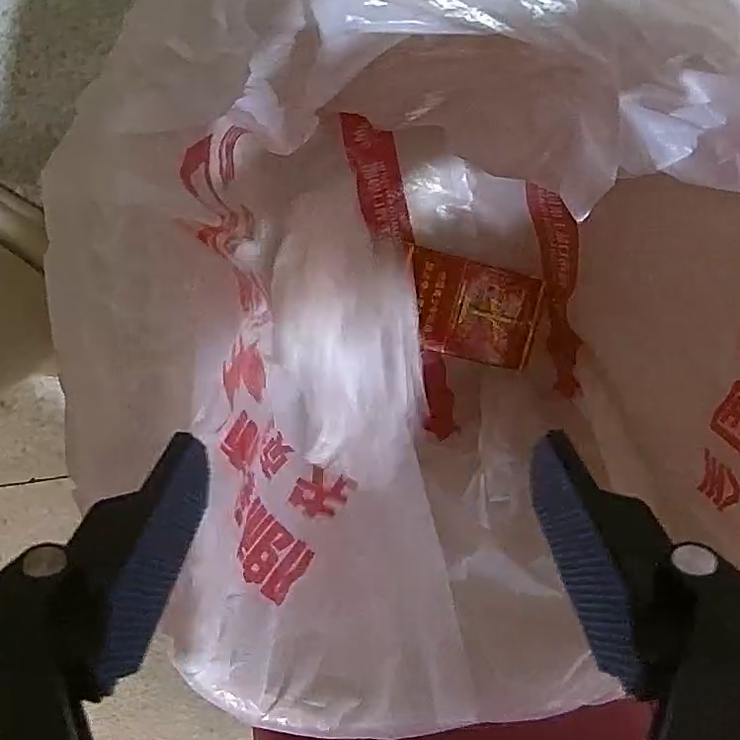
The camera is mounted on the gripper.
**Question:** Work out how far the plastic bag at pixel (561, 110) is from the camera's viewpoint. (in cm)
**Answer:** 16.7cm from the camera.

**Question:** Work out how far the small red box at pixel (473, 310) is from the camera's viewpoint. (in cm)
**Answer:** 34.1cm from the camera.

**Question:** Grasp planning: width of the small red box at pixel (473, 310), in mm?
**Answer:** Around 72mm across.

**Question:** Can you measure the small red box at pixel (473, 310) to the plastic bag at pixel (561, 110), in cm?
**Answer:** Just about 18.6cm.

